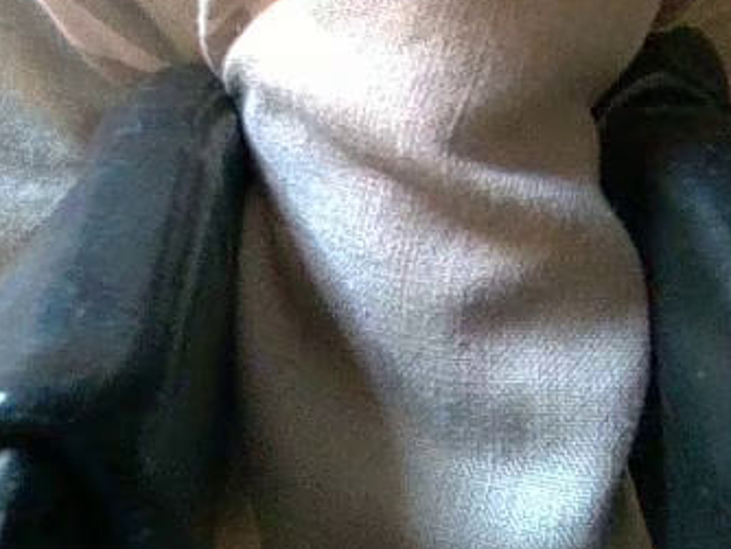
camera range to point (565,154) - 7 cm
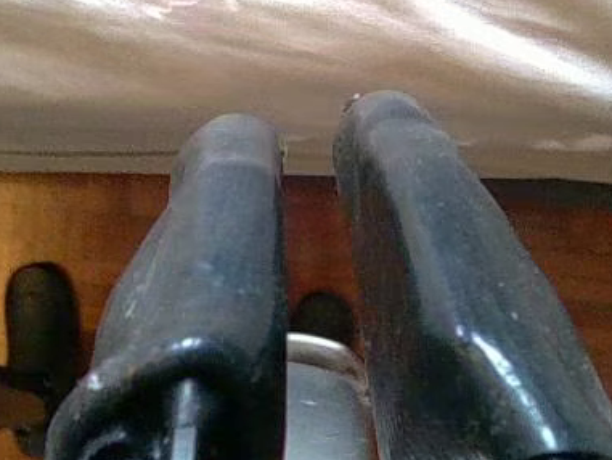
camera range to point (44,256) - 69 cm
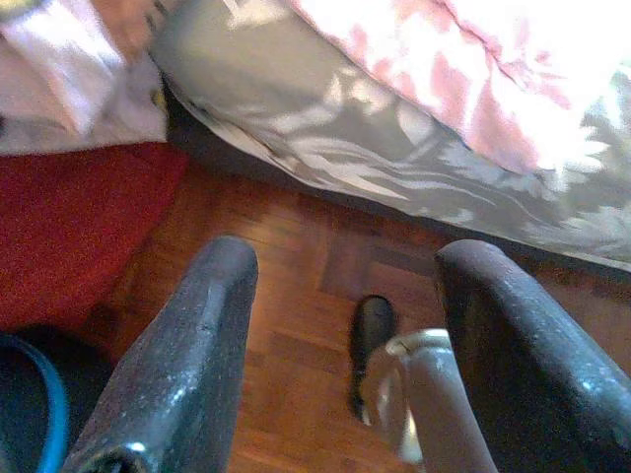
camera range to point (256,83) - 30 cm
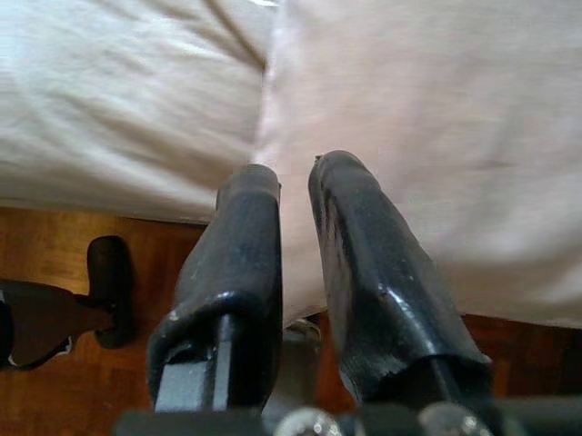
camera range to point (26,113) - 21 cm
